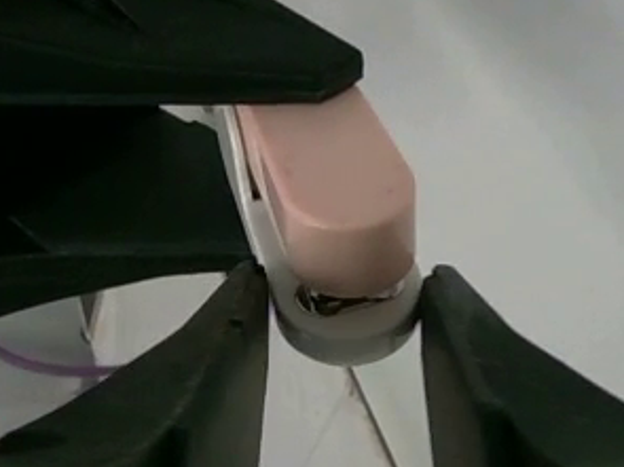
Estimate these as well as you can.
The point at 491,381 vs the point at 364,400: is the first one farther from the camera? Return a boolean.
False

The point at 578,34 vs the point at 144,442: is the first one farther from the camera? Return a boolean.
True

The point at 28,449 vs the point at 96,294: is the first one farther from the camera? Return a boolean.
False

Camera distance of the point at 622,13?
Approximately 0.349 m.

Between the point at 578,34 and the point at 28,449, what's the distance?
Approximately 0.352 m.

In three-dimensional space, how far apart are the point at 96,294 and the point at 622,13?
Approximately 0.973 m.

